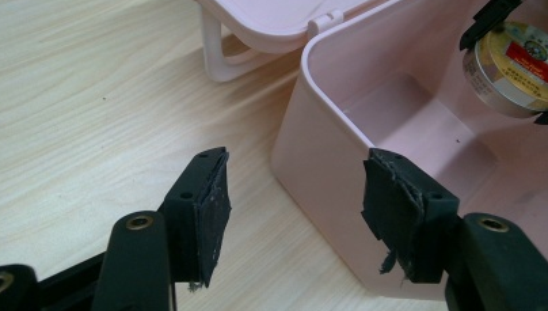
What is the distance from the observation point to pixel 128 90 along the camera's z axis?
263 millimetres

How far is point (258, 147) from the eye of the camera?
262mm

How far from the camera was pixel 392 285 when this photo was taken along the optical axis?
193 millimetres

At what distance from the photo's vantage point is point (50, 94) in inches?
9.76

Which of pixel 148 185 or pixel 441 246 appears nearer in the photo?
pixel 441 246

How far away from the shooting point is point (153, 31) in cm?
29.6

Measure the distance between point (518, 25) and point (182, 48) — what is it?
282 mm

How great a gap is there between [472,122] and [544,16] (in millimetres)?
109

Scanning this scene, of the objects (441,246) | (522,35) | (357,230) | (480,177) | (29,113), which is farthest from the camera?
(480,177)

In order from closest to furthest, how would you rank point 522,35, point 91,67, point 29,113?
point 522,35
point 29,113
point 91,67

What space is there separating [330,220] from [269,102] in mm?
131

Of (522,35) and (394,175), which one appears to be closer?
(394,175)

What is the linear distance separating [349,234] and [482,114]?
8.17 inches

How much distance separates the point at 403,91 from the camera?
0.318 metres

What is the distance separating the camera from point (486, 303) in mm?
56

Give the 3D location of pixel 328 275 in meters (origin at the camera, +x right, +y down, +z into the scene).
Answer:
(0.043, 0.092, 0.227)

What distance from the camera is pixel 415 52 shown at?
0.297m

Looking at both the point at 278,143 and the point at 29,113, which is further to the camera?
the point at 29,113

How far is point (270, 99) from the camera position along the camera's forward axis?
286mm

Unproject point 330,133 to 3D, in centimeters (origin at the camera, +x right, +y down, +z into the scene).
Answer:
(2.8, -1.1, 14.9)

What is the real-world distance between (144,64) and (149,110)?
52 mm

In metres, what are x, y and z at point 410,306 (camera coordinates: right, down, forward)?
(0.106, 0.117, 0.228)

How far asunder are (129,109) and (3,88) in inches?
4.00
